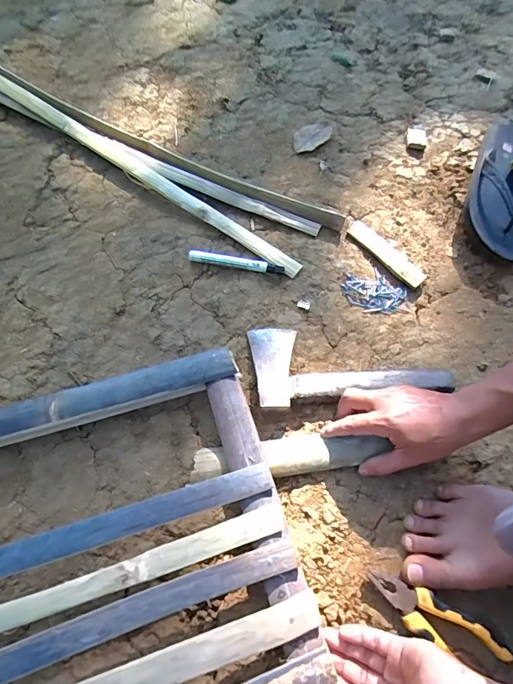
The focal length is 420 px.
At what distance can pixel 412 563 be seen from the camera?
1.481 ft

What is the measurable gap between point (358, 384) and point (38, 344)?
433mm

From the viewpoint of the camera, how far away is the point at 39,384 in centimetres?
54.6

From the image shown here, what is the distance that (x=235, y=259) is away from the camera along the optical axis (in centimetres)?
62.1

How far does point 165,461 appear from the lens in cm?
51.5

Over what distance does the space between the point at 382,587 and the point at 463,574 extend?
8.6cm

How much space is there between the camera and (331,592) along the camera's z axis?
17.85 inches

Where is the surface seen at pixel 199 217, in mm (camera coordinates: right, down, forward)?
(-92, -199, 667)

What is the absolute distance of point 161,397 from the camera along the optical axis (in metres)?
0.52

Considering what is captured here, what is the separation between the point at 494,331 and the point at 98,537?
0.60 m

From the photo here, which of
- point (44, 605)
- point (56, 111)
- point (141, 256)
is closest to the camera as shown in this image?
point (44, 605)

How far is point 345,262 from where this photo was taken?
2.119 ft

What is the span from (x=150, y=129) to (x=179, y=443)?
57.7 cm

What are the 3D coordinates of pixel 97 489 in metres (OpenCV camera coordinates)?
(-0.192, 0.178, 0.503)

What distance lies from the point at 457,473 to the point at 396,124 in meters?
0.63

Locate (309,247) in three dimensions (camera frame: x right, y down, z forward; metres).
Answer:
(0.083, -0.148, 0.655)

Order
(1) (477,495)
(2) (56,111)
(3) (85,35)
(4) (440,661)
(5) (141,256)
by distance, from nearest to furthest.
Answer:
(4) (440,661), (1) (477,495), (5) (141,256), (2) (56,111), (3) (85,35)

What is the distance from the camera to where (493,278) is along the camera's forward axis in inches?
26.04

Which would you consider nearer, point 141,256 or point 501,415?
point 501,415

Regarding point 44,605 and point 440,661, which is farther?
point 44,605

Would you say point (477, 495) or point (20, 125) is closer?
point (477, 495)

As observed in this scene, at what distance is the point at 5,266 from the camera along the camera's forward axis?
0.64 m

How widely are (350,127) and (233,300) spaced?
44.4 cm
